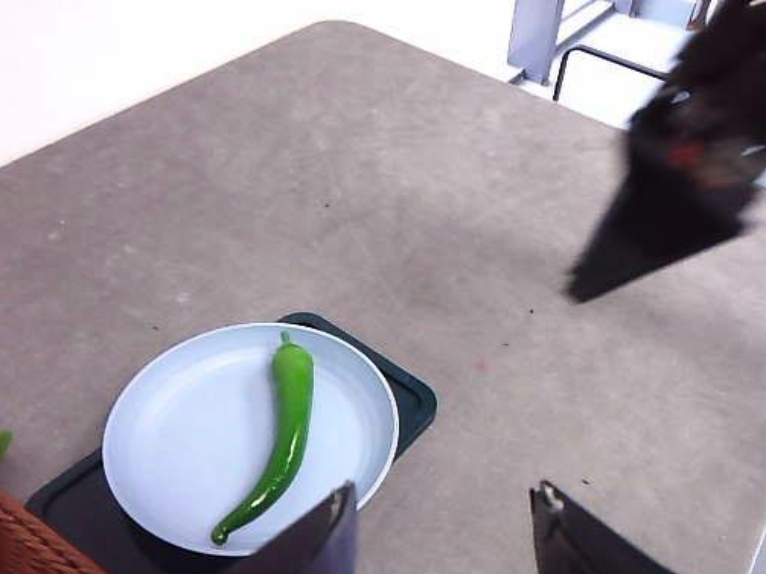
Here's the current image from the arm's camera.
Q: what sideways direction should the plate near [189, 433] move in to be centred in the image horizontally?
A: right
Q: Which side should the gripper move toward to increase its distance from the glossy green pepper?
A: right
